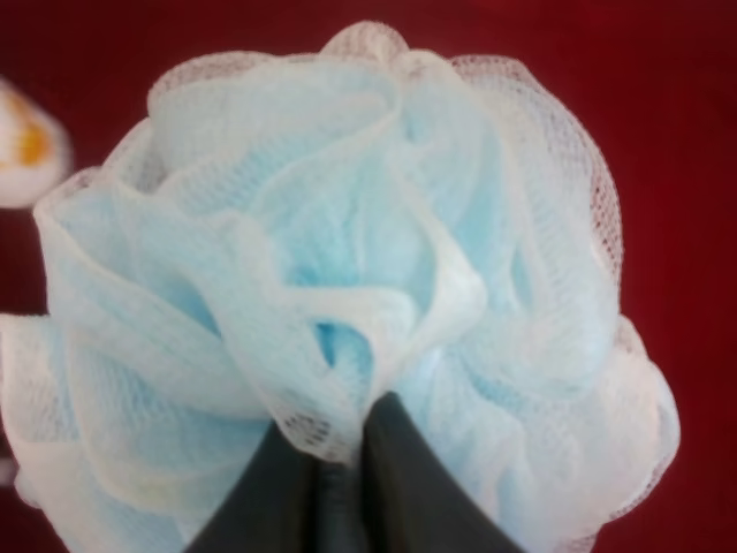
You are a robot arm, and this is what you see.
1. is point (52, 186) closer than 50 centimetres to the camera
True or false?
True.
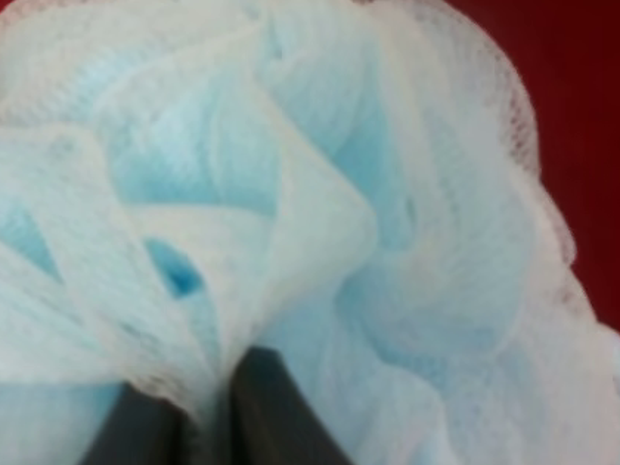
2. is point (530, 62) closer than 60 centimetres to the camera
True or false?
True.
